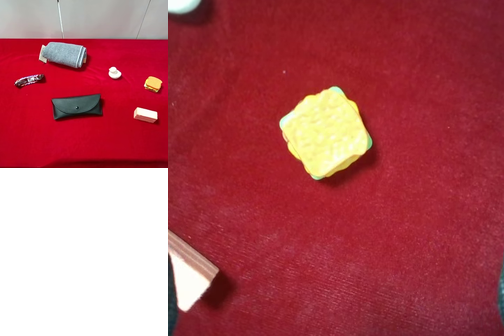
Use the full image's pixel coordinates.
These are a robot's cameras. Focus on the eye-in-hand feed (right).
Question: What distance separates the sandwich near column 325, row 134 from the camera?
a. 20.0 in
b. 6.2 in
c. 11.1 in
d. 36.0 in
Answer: c

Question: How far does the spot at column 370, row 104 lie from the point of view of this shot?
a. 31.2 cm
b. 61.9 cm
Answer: a

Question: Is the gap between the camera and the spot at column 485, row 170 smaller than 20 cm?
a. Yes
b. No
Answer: b

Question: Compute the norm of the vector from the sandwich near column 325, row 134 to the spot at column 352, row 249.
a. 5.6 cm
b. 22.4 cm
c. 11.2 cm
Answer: c

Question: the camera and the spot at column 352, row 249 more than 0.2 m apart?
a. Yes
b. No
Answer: a

